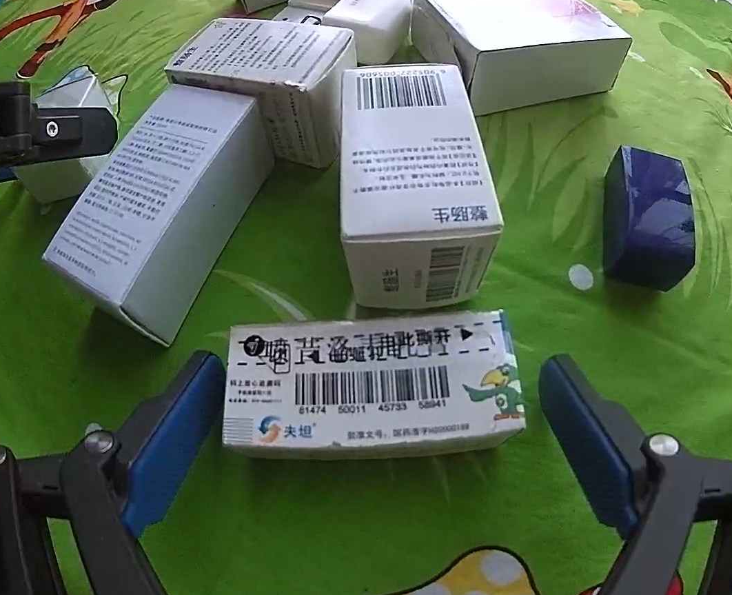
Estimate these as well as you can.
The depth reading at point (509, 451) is one hundred fifteen millimetres.
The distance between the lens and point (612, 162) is one hundred thirty-nine millimetres.
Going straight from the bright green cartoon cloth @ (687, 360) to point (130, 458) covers one hundred sixty-eight millimetres.
